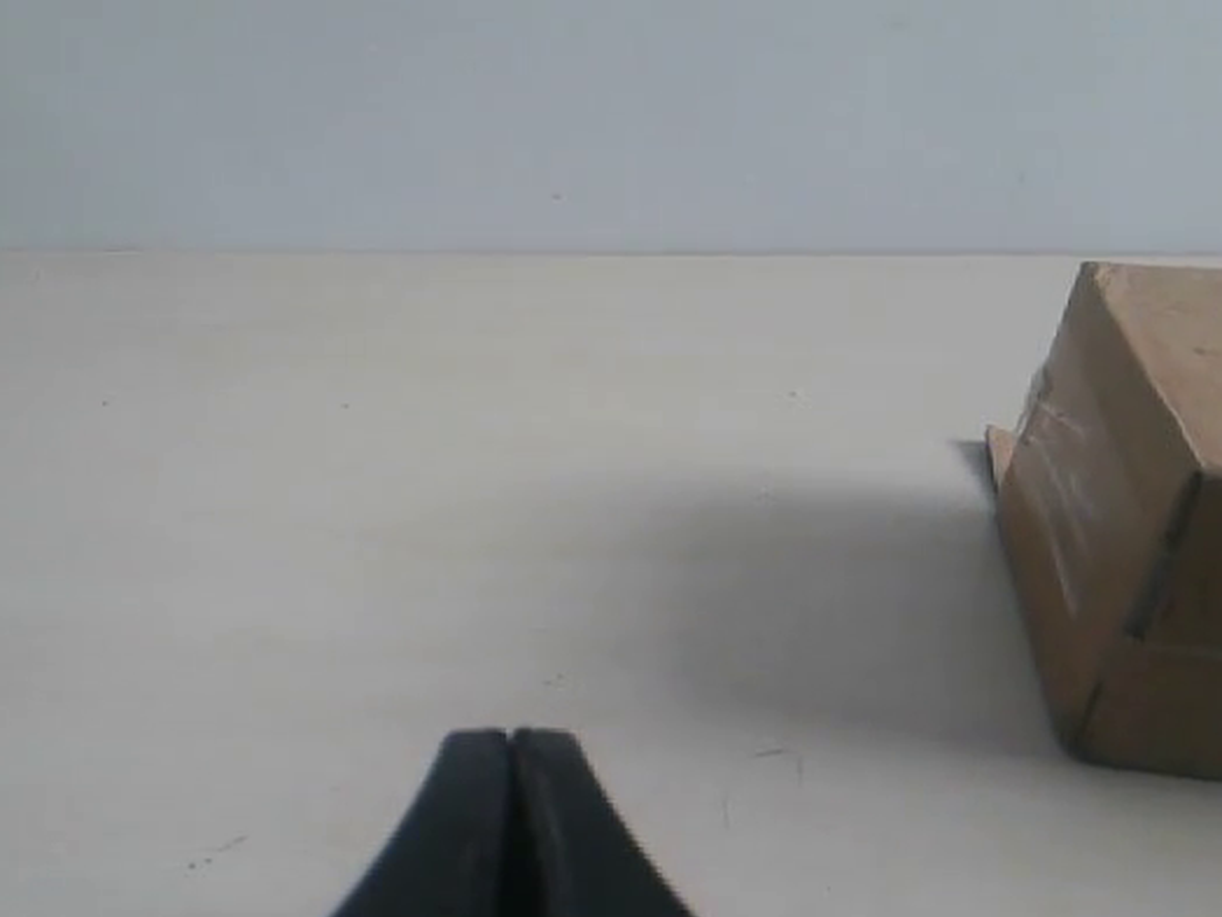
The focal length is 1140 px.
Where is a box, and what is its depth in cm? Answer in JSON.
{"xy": [1132, 460], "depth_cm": 32.0}
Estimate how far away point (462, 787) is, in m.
0.100
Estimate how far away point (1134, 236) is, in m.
0.633
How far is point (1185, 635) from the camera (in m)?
0.305
